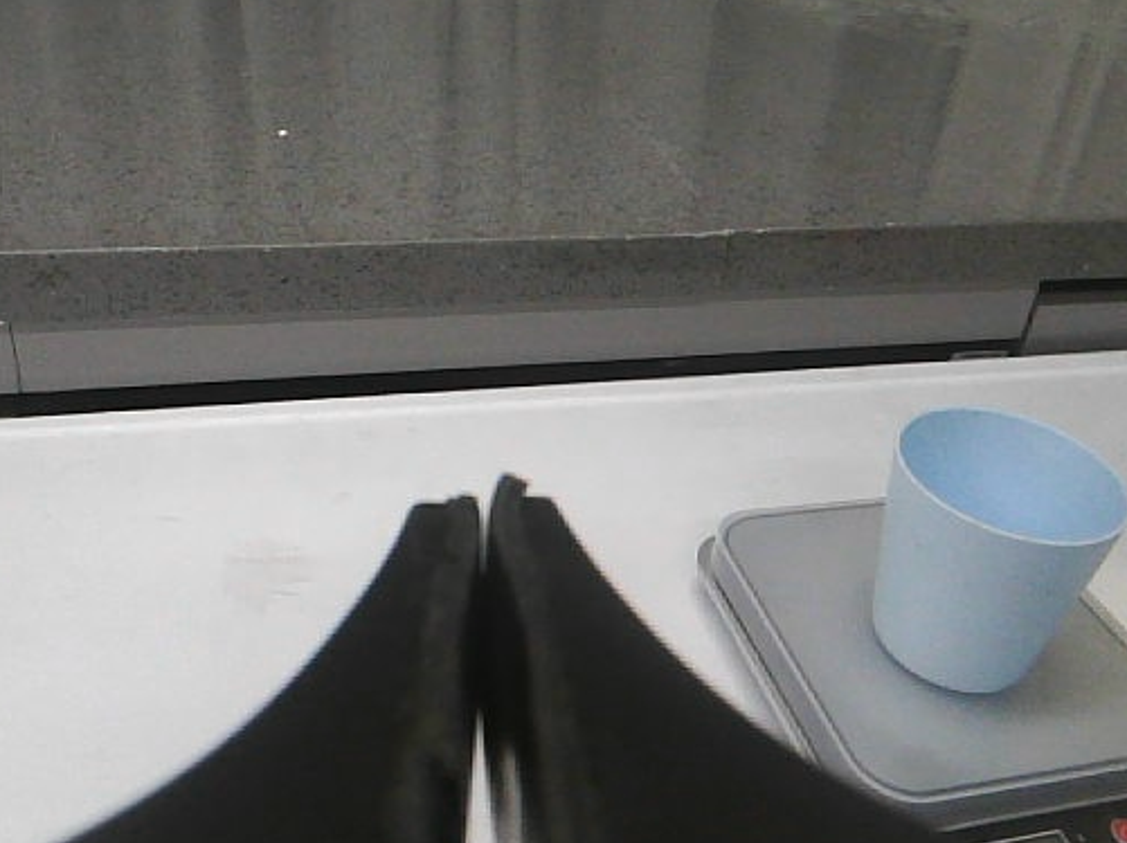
- true length of the cup at (x=966, y=603): 10.1 centimetres.
- measured distance the scale at (x=1060, y=776) to the cup at (x=966, y=603): 6.7 centimetres.
- depth of the scale at (x=1060, y=776): 37.3 centimetres.
- the cup at (x=966, y=603) depth estimate: 37.1 centimetres.
